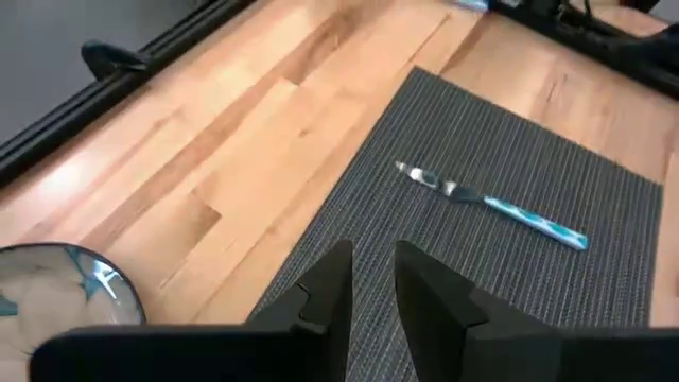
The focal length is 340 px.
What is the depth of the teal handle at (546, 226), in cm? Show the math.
Real size ≈ 12.7 cm
Edges: (484, 198), (586, 245)
Size in the image = √((586 − 484)² + (245 − 198)²) = 112 px
Depth = focal length × real size ÷ size in the image = 340 × 12.7 ÷ 112 = 38.6 cm
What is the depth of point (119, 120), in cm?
40.5
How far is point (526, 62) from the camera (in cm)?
52.7
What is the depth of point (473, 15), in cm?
56.3
